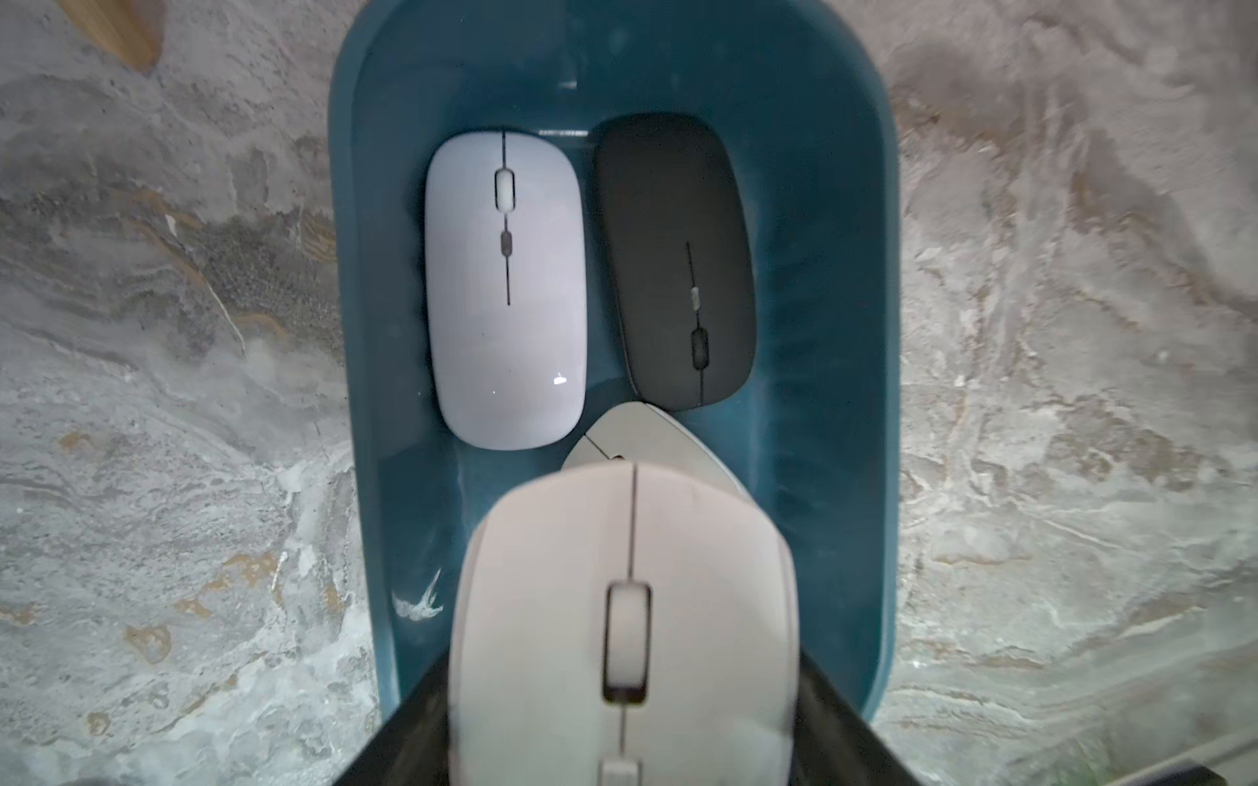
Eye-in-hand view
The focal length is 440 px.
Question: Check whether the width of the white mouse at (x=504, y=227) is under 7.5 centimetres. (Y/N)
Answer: Y

